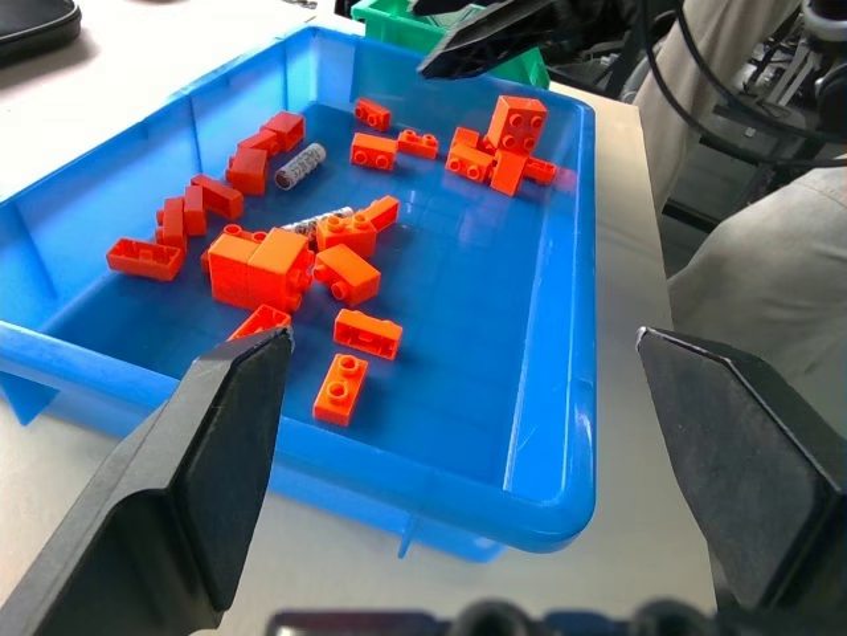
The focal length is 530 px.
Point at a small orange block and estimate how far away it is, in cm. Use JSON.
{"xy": [334, 407], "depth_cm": 20.9}
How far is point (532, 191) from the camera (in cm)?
39.4
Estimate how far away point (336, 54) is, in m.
0.42
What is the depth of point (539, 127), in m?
0.36
